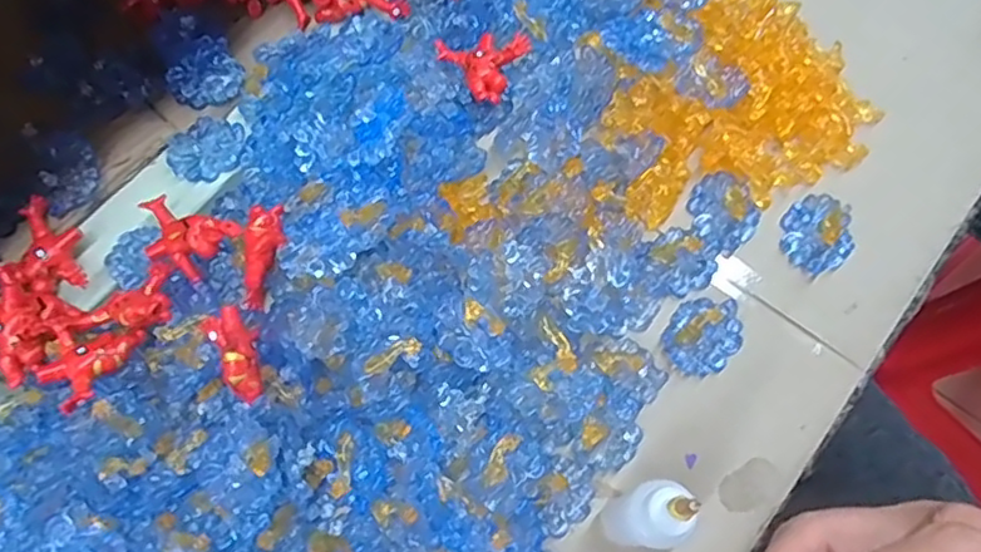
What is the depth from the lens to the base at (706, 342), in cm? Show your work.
Edges: (660, 338), (742, 338)
True span parallel to the image plane ≈ 3.7 cm
Span in pixels = 742 - 660 = 82 px
Focal length ≈ 710 px
Distance = focal length × true span / span in pixels = 710 × 3.7 / 82 = 32.0 cm
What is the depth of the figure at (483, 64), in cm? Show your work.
Edges: (435, 48), (531, 48)
True span parallel to the image plane ≈ 4.8 cm
Span in pixels = 531 - 435 = 96 px
Distance = focal length × true span / span in pixels = 710 × 4.8 / 96 = 35.5 cm
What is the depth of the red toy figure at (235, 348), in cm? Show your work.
Edges: (220, 309), (258, 397)
True span parallel to the image plane ≈ 3.8 cm
Span in pixels = √((258 - 220)² + (397 - 309)²) = 96 px
Distance = focal length × true span / span in pixels = 710 × 3.8 / 96 = 28.1 cm
